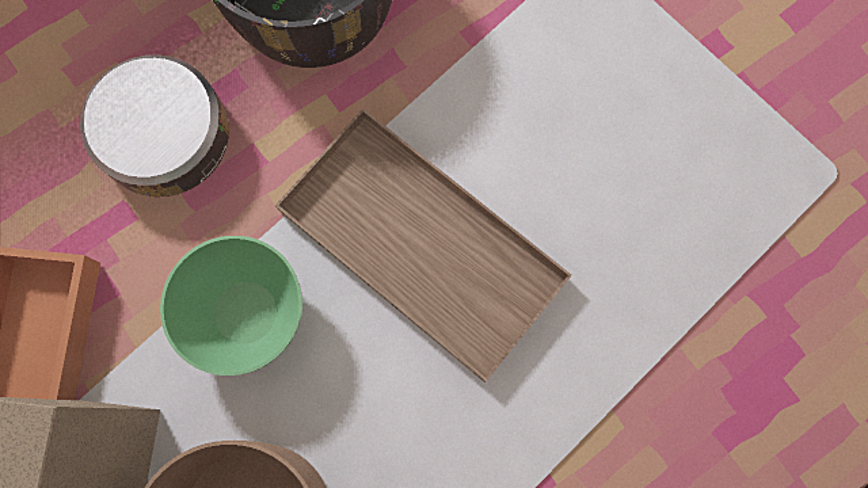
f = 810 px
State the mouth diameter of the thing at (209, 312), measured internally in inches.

About 3 inches

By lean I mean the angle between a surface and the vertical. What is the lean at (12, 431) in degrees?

About 90°

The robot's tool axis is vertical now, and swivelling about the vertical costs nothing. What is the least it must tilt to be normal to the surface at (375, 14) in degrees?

About 85°

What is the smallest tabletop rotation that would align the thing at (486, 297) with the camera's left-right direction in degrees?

About 40°

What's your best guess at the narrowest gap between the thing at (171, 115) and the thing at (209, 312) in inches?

About 2 inches

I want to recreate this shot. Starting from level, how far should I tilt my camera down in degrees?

About 78°

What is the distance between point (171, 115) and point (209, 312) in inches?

About 5 inches

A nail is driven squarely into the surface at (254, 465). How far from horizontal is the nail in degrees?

About 90°

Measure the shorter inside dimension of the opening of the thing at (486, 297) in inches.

About 3 inches

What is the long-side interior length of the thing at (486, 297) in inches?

About 7 inches

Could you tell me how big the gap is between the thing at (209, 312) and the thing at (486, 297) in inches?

About 1 inch

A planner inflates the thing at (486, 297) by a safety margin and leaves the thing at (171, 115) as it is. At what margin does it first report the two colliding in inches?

About 2 inches

